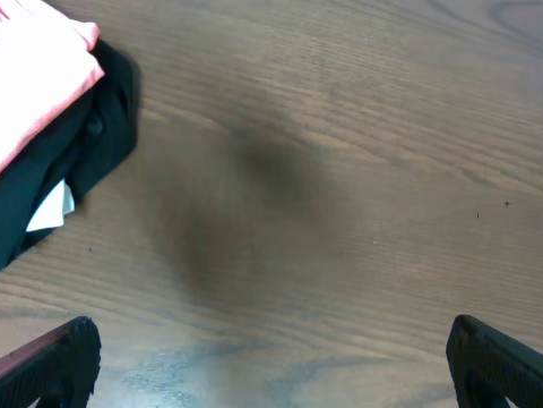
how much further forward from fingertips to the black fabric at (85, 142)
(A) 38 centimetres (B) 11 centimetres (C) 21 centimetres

(C)

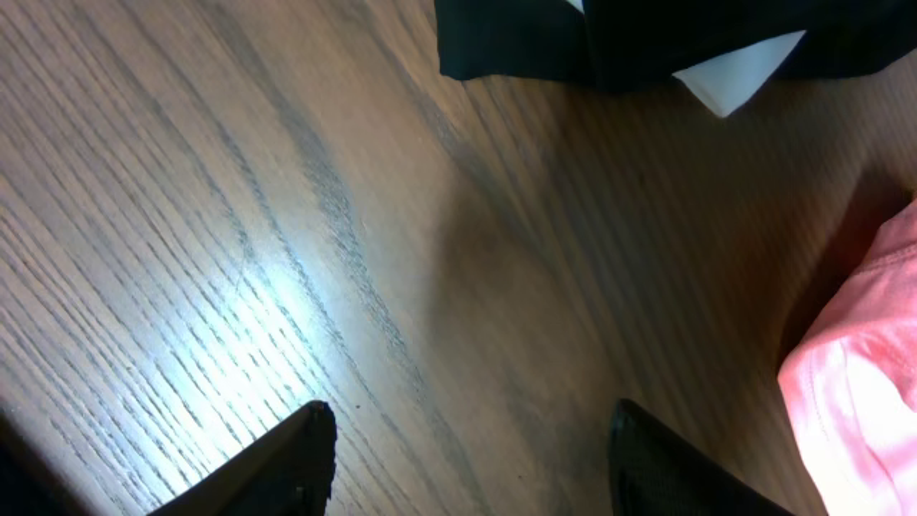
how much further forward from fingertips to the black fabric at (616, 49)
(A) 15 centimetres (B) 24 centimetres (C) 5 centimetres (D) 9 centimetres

(C)

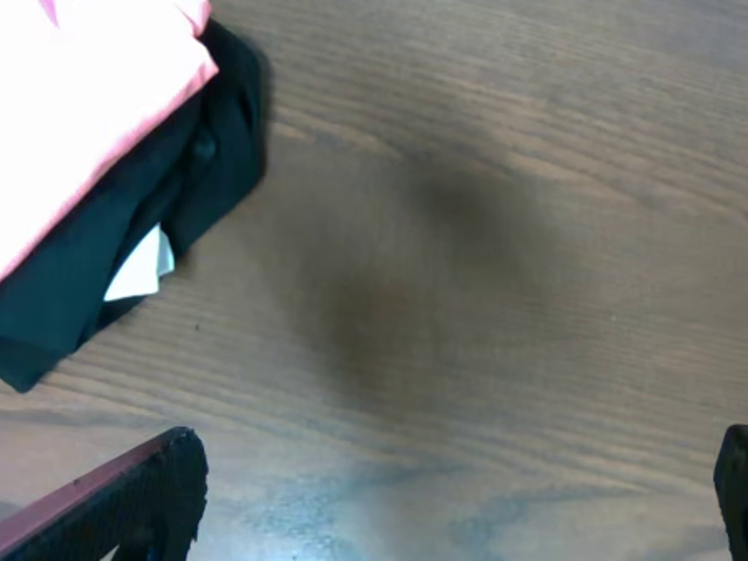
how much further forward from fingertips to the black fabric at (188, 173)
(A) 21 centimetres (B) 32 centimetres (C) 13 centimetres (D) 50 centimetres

(A)

